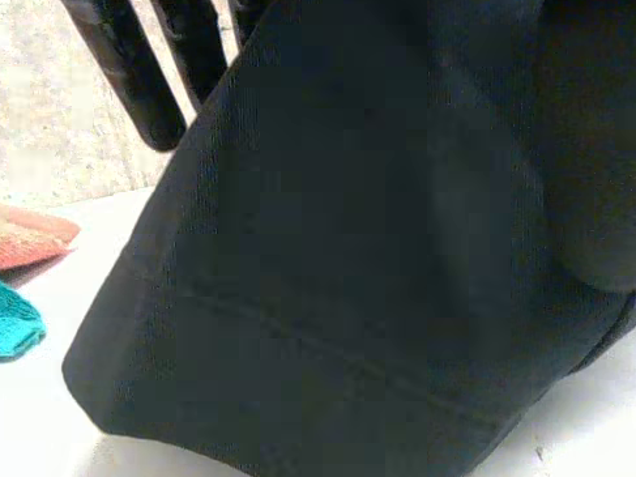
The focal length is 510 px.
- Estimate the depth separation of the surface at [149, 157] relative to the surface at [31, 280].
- roughly 30.1 cm
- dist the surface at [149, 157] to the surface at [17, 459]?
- roughly 49.1 cm
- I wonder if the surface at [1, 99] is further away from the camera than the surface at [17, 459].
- yes
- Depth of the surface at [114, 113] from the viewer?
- roughly 58.4 cm
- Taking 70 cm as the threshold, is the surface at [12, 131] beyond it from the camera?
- no
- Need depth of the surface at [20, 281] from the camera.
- roughly 30.9 cm
